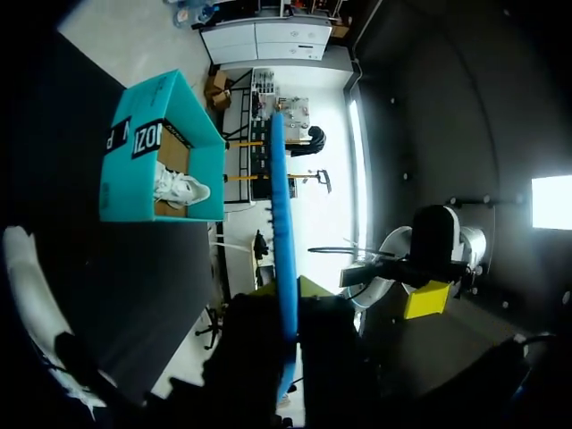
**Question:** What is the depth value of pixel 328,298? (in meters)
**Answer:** The camera's distance to pixel 328,298 comes out to 0.07 m.

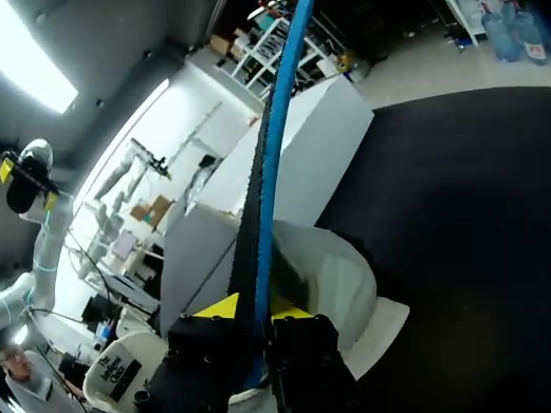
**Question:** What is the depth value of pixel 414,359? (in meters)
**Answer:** The camera's distance to pixel 414,359 comes out to 0.11 m.

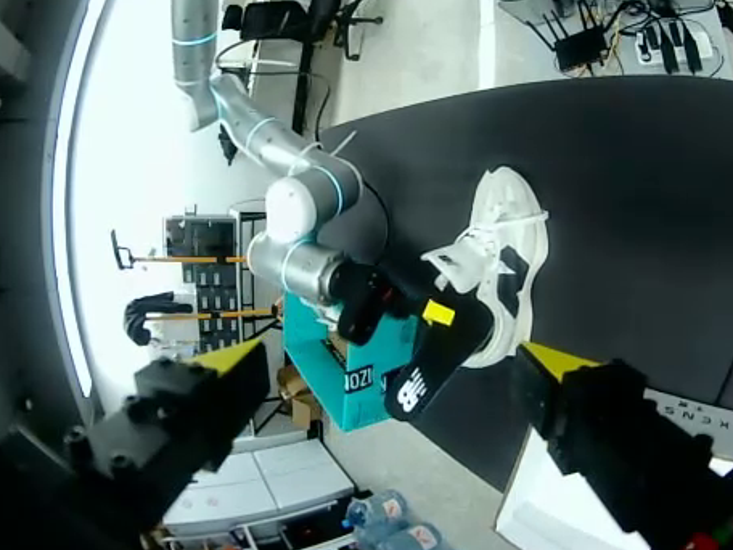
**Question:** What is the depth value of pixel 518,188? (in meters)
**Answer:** The camera's distance to pixel 518,188 comes out to 0.41 m.

